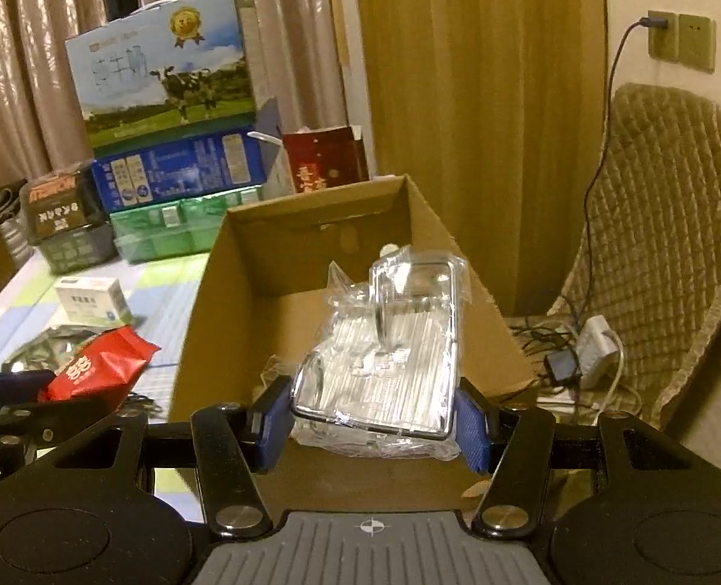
**Camera distance of the spot at pixel (x=159, y=269) in m?**
0.654m.

**depth of the spot at pixel (x=388, y=80)
Measure in m.**
0.733m.

**Guess how far the spot at pixel (x=337, y=328) is from the lens. Measure in m.**
0.151m.

**The spot at pixel (x=196, y=99) — depth in m?**
0.544m.

**How far from the camera would you say the spot at pixel (x=265, y=289) is in m?**
0.542m.

**I'm trying to figure out how much farther back the spot at pixel (x=648, y=156) is than the spot at pixel (x=366, y=217). Any idea in m?**
0.110m.

**How long would a straight line from the spot at pixel (x=337, y=328) to the spot at pixel (x=265, y=289) be in m?**
0.406m.

**What's the 3D distance the spot at pixel (x=366, y=217) to the spot at pixel (x=196, y=99) in m?**
0.288m.

